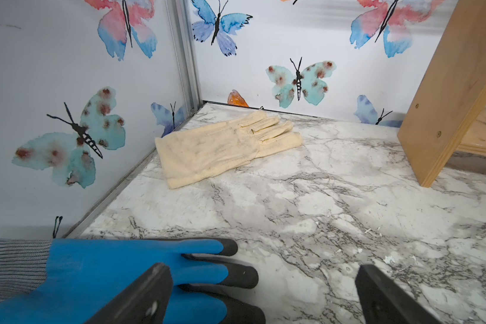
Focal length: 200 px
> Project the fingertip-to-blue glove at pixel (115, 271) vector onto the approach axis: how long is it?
1.9 inches
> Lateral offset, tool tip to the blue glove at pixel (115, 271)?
Left: 5.0 inches
